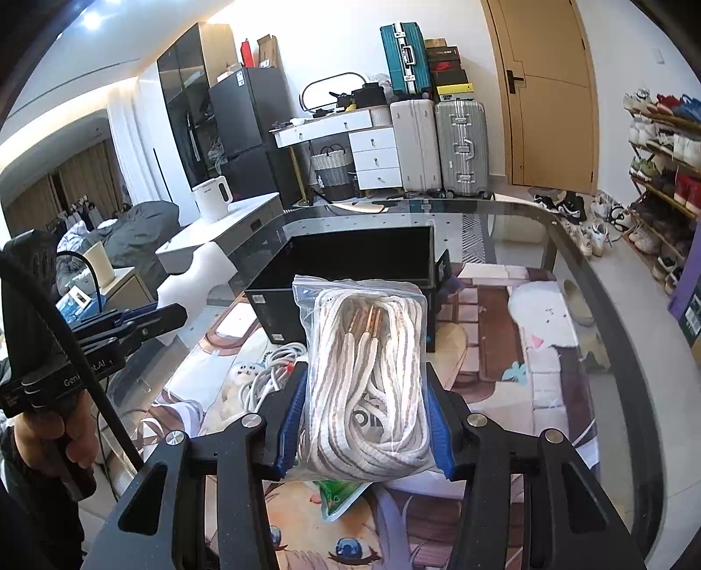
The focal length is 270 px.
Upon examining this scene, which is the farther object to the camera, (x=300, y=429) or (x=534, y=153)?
(x=534, y=153)

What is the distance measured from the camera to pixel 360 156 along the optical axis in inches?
71.73

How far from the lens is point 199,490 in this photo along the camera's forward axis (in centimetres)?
5.4

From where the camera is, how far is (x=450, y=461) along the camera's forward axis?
2.57 inches

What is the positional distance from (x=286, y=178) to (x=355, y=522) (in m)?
2.497

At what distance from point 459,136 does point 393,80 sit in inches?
23.94

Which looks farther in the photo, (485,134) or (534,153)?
(534,153)

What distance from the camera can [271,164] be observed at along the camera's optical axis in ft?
6.537

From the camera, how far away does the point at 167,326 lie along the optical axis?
0.162 meters

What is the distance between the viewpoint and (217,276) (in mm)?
198

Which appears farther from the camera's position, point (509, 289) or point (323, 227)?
point (323, 227)

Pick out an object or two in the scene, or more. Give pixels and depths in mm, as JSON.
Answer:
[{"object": "foam", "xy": [192, 285], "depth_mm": 183}, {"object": "black box", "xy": [342, 272], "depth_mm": 324}, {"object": "green packet", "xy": [339, 498], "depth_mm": 139}]

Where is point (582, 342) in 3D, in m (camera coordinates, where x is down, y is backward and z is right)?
(0.039, -0.206, 0.225)

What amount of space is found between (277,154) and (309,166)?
0.349m

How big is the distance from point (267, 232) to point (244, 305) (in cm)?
33.1

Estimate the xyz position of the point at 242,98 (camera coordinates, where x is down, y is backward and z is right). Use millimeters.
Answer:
(-1730, -1599, -1019)

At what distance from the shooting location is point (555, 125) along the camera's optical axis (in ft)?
4.690

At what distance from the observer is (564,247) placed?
0.352 m
